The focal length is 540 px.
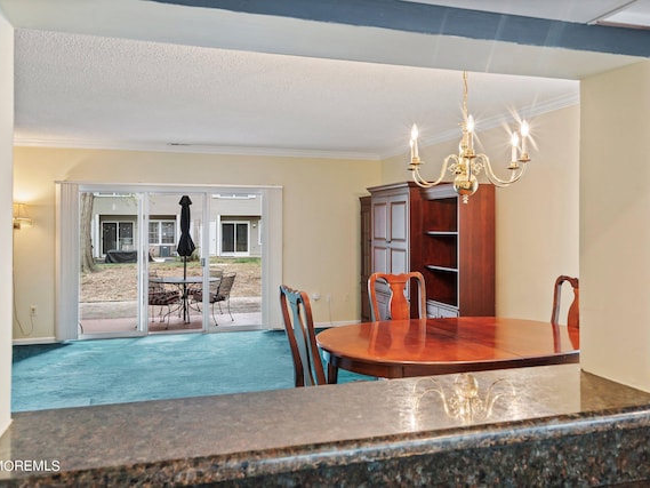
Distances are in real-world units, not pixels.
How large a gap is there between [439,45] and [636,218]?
0.62 metres

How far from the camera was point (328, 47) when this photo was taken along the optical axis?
46.8 inches

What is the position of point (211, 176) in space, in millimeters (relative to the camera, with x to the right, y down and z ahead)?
(-1461, -869, 6915)

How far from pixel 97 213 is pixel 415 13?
637 cm

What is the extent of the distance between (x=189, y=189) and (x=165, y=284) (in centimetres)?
132

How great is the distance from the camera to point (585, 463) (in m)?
1.10

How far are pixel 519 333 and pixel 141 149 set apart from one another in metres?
5.15

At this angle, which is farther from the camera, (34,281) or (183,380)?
(34,281)

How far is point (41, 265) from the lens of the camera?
20.9 feet

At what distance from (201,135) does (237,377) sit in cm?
276

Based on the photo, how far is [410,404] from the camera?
1147 millimetres

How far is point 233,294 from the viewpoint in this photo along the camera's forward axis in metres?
7.65

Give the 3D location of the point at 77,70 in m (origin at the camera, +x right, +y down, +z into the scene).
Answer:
(-1.66, -1.16, 3.57)

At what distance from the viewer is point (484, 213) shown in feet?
16.6

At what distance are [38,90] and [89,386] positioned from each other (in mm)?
2437

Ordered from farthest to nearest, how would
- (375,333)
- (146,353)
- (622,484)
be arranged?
(146,353) > (375,333) > (622,484)

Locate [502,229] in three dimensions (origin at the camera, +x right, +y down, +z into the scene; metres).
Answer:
(1.64, -0.14, 5.05)

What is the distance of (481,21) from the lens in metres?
1.16

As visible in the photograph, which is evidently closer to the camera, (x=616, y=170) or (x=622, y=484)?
(x=622, y=484)

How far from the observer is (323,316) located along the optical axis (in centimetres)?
738

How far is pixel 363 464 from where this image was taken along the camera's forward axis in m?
0.95

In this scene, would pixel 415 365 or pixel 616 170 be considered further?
pixel 415 365

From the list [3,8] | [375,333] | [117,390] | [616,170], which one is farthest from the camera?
[117,390]
